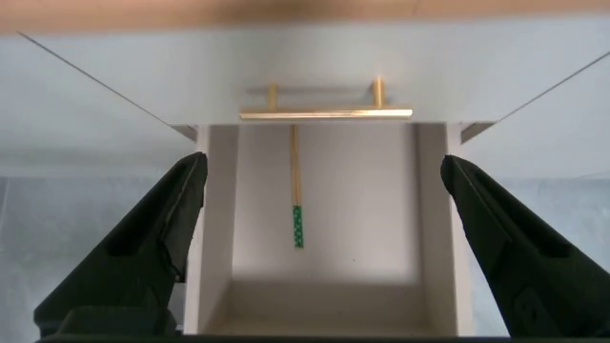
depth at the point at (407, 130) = 527 mm
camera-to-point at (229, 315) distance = 516 mm
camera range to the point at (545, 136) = 409 mm
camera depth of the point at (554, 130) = 378 mm
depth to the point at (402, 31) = 180 mm
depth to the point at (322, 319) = 510 mm
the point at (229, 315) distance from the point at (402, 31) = 500 mm
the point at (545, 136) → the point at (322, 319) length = 422 mm
